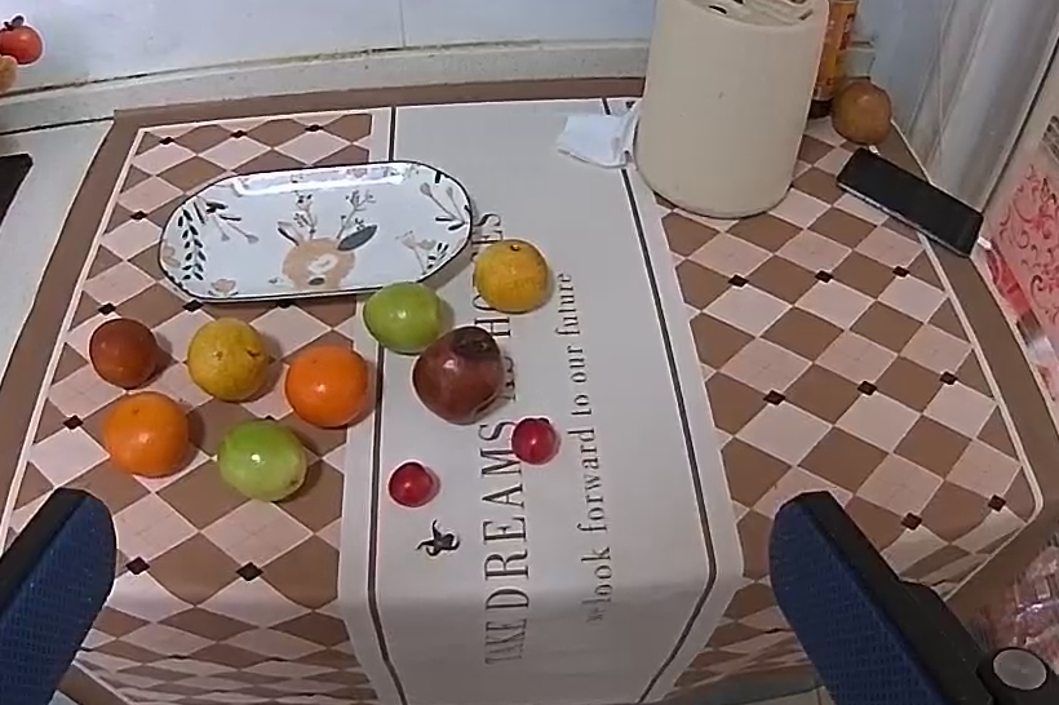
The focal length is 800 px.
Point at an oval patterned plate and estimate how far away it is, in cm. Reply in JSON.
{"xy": [390, 222], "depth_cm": 71.1}
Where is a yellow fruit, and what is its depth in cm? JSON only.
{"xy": [225, 357], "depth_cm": 56.7}
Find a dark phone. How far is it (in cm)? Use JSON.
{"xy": [878, 181], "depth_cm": 71.2}
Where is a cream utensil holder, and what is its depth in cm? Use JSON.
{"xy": [727, 70], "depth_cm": 59.4}
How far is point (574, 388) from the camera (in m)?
0.587
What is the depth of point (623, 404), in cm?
57.5
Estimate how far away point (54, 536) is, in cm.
9.2
